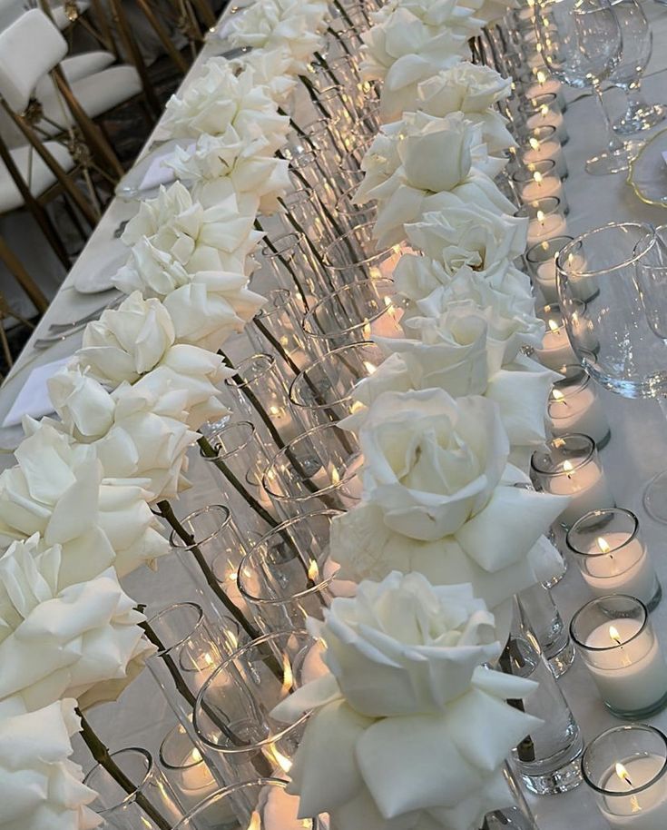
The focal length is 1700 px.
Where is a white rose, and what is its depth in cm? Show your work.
Location: (432, 459)
Edge pixels: (385, 521), (481, 398)
Apparent span = √((481 − 385)² + (521 − 398)²) = 156 px
Actual span ≈ 9.4 cm
Depth = focal length × actual span ÷ apparent span = 1700 × 9.4 ÷ 156 = 102.4 cm
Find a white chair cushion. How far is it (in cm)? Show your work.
Location: (94, 94)
Edge pixels: (40, 123), (138, 75)
Apparent span = √((138 − 40)² + (123 − 75)²) = 109 px
Actual span ≈ 31.5 cm
Depth = focal length × actual span ÷ apparent span = 1700 × 31.5 ÷ 109 = 491.3 cm
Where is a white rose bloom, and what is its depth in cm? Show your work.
Location: (461, 371)
Edge pixels: (374, 339), (548, 393)
Apparent span = √((548 − 374)² + (393 − 339)²) = 182 px
Actual span ≈ 12.4 cm
Depth = focal length × actual span ÷ apparent span = 1700 × 12.4 ÷ 182 = 115.8 cm
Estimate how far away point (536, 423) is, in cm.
114.5
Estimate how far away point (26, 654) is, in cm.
113.7
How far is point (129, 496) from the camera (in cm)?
125.4
